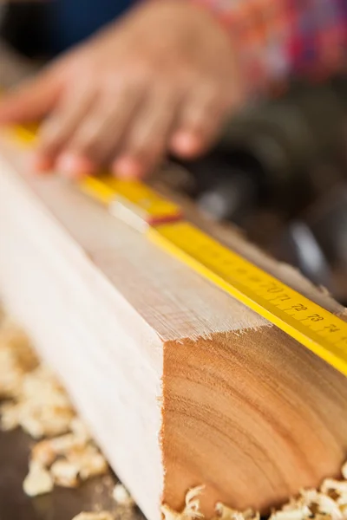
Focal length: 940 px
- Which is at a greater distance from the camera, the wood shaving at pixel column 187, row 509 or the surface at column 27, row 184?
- The surface at column 27, row 184.
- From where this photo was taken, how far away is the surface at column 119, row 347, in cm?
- 33.5 centimetres.
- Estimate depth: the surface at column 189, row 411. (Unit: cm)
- 31.7 centimetres.
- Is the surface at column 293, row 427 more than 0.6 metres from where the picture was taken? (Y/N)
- N.
